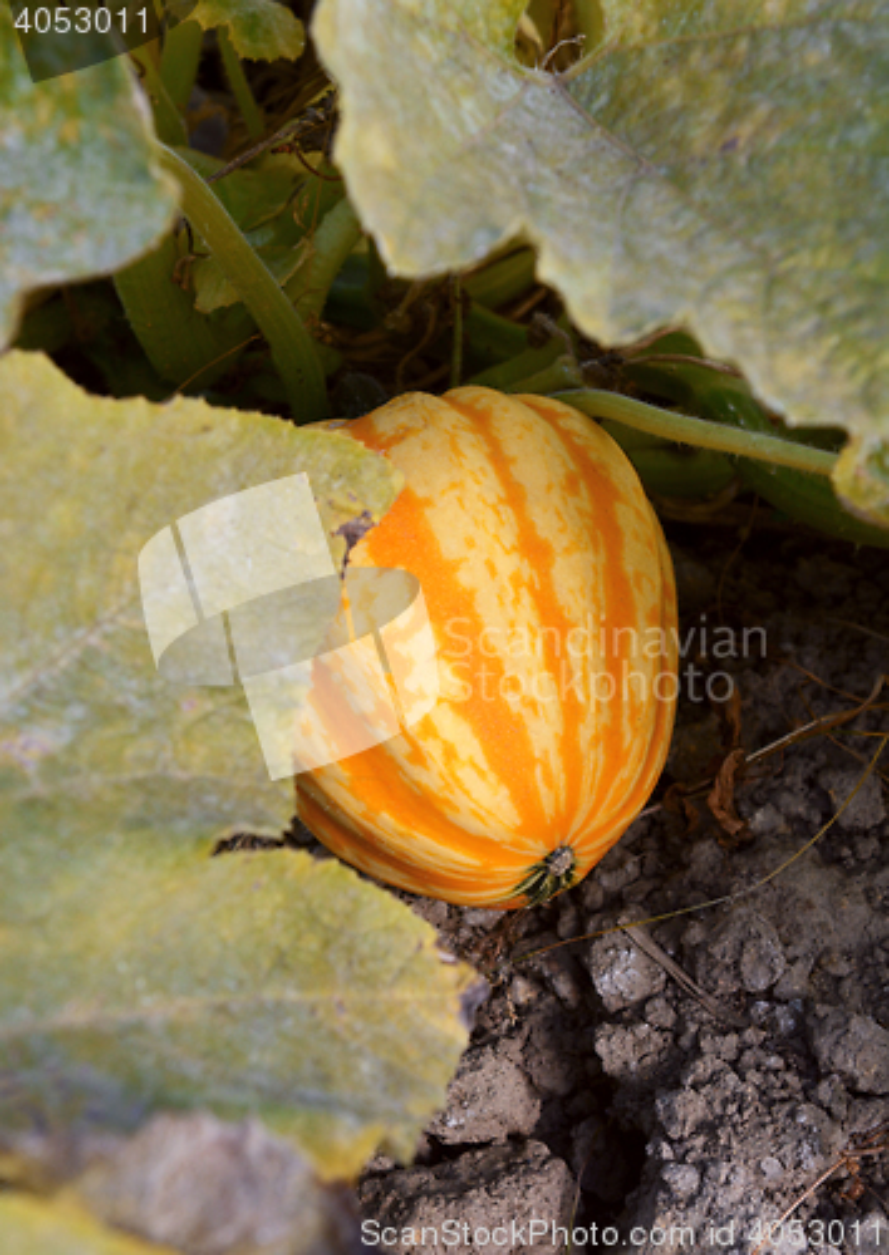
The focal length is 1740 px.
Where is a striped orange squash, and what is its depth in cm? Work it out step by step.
Position in the image: (513, 653)
Opposite edges: (488, 904), (538, 397)
Size in the image = √((538 − 488)² + (904 − 397)²) = 509 px
Actual size ≈ 13.0 cm
Distance from the camera = focal length × actual size ÷ size in the image = 1740 × 13.0 ÷ 509 = 44.4 cm
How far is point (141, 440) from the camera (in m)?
0.378
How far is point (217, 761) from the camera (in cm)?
37.8
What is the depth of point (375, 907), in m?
0.375
